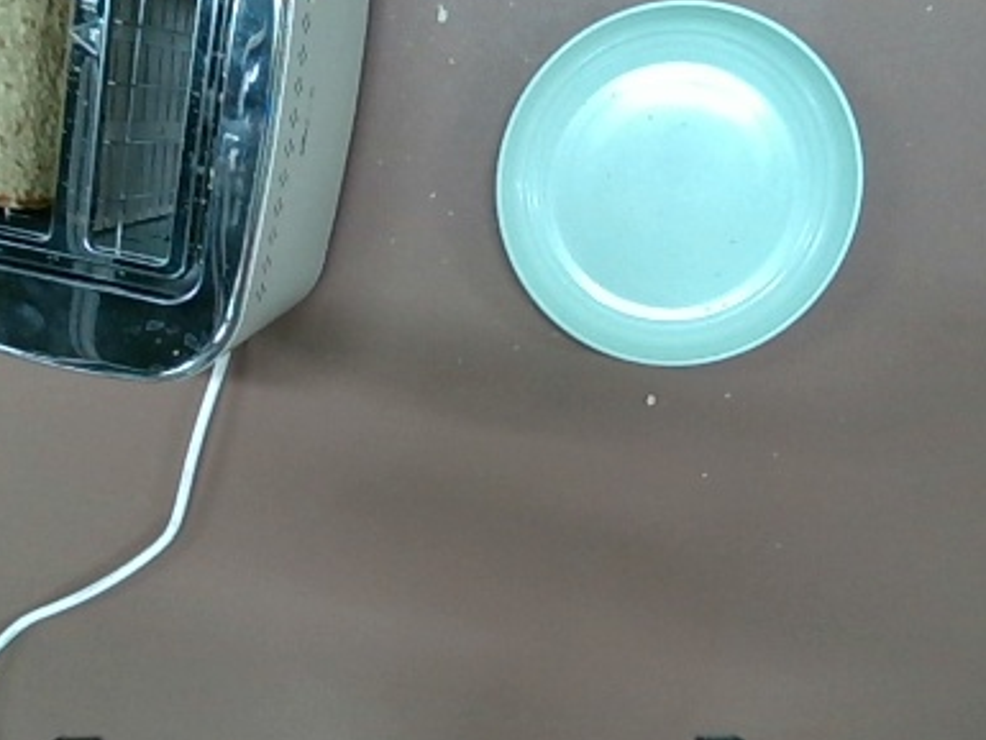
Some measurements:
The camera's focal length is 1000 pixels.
What's the camera depth reading for the mint-green plate in cm? No need to be exact.

approximately 56 cm

I'm wondering whether the mint-green plate is less wide than 8 cm. (Y/N)

N

